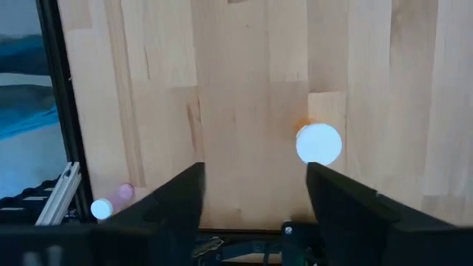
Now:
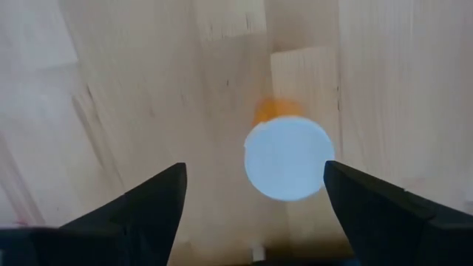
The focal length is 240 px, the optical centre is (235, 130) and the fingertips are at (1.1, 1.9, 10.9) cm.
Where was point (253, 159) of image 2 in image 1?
[302, 147]
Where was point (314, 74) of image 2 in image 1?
[332, 107]
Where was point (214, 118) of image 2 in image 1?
[270, 126]
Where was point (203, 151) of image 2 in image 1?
[260, 146]
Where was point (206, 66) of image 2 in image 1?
[271, 95]
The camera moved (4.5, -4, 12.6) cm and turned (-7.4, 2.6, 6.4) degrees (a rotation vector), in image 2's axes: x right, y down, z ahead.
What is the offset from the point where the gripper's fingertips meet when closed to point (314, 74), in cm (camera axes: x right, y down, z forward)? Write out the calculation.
In image 1: (332, 107)
Lens distortion: small
Corrected for the turn = (332, 107) rotated by (7.4, -2.6, -6.4) degrees = (317, 66)
Shift in y = 66 − 74 = -8 px, too small to triangulate
Depth ≈ 16.7 cm
Right of the camera = (x − centre x) × depth / focal length = (314 − 235) × 16.7 / 240 = 5.5 cm
Down from the camera = (y − centre y) × depth / focal length = (74 − 130) × 16.7 / 240 = -3.9 cm
From the fingertips = (right, down, depth) − fingertips = (5.5, -3.9, 16.7) − (1.1, 1.9, 10.9) = (4.4, -5.8, 5.8) cm
Between the fingers? no
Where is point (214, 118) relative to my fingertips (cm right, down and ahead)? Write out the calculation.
In image 1: (270, 126)
Lens distortion: small
Corrected for the turn = (270, 126) rotated by (7.4, -2.6, -6.4) degrees = (257, 92)
Shift in x = 257 − 214 = 43 px
Pixels from centre = 257 − 235 = 22 px
Depth = (focal length × move right − pixels from centre × move ahead) / shift = (240 × 4.5 − 22 × 12.6) / 43 = (1080 − 277.2) / 43 = 802.8 / 43 = 18.7 cm
Right of the camera = (x − centre x) × depth / focal length = (214 − 235) × 18.7 / 240 = -1.6 cm
Down from the camera = (y − centre y) × depth / focal length = (118 − 130) × 18.7 / 240 = -0.9 cm
From the fingertips = (right, down, depth) − fingertips = (-1.6, -0.9, 18.7) − (1.1, 1.9, 10.9) = (-2.7, -2.8, 7.8) cm
Between the fingers? no
